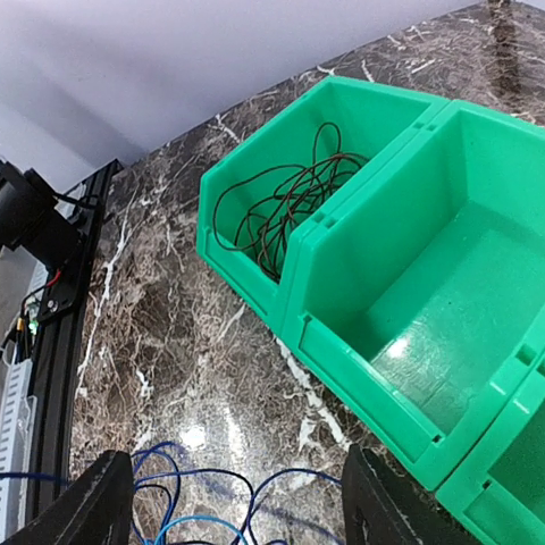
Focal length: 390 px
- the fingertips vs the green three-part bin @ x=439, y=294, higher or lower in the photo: lower
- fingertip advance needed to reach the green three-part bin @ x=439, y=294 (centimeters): 12.9
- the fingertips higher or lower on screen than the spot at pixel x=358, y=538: higher
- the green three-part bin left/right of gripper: right
